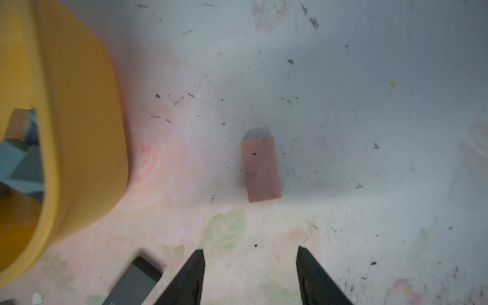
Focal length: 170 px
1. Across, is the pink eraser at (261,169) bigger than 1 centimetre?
yes
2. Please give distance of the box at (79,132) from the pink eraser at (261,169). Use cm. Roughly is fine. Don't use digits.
eleven centimetres
